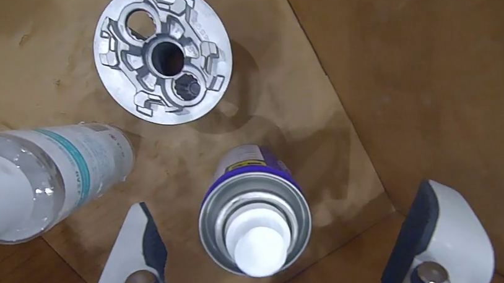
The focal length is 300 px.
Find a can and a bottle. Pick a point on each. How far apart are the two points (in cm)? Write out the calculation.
Can: pixel (255, 217), depth ≈ 10.8 cm
Bottle: pixel (31, 181), depth ≈ 11.1 cm
Offset in the image plane ≈ 8.5 cm
Depth offset = 11.1 − 10.8 = 0.3 cm
Straight-line distance = √(offset in the image plane² + depth offset²) = √(8.5² + 0.3²) = 8.5 cm
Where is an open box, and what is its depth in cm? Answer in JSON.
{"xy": [462, 8], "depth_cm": 7.4}
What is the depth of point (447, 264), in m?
0.08
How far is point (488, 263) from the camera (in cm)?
8.0
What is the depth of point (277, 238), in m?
0.11
